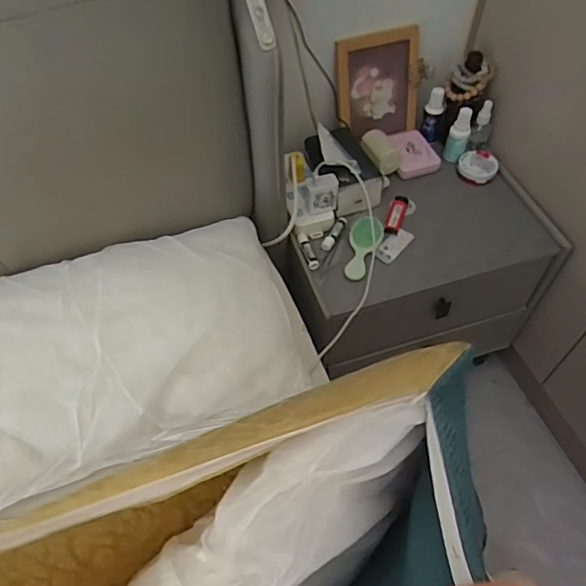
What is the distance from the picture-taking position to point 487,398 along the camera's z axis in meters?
1.114

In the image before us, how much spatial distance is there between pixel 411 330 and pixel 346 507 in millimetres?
564

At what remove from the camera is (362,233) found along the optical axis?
0.819m

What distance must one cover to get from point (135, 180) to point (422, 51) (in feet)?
1.846

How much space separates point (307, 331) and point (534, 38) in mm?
575

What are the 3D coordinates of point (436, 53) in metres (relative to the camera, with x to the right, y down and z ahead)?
(0.252, -0.421, 0.895)

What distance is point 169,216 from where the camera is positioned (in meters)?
0.706

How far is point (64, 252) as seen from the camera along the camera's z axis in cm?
67.2

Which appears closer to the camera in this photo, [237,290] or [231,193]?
[237,290]

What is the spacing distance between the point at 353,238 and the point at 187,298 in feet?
1.075

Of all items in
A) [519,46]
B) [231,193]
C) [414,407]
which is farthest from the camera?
[519,46]

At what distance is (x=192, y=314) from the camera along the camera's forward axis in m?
0.603

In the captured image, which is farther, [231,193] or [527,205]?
[527,205]

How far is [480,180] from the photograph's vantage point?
909 millimetres

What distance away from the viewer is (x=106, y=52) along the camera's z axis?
578 mm

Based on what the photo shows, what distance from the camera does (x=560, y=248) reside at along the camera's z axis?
2.691ft

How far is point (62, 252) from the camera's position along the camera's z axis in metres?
0.670

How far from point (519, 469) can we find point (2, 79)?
3.530 feet

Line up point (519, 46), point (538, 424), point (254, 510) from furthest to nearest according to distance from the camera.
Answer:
point (538, 424), point (519, 46), point (254, 510)

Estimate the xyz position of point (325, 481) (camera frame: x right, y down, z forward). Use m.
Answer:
(0.020, 0.117, 0.317)

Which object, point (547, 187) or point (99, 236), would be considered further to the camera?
point (547, 187)

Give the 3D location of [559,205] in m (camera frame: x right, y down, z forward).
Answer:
(0.434, -0.142, 0.828)

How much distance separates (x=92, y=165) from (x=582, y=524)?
40.28 inches
